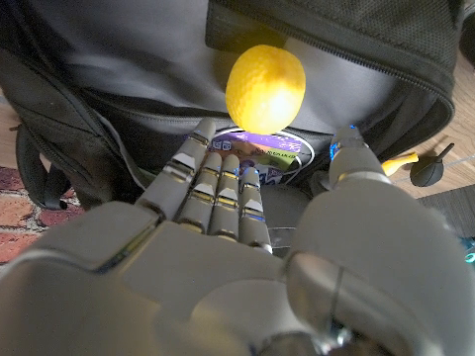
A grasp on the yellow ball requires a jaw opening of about 5.4 cm.
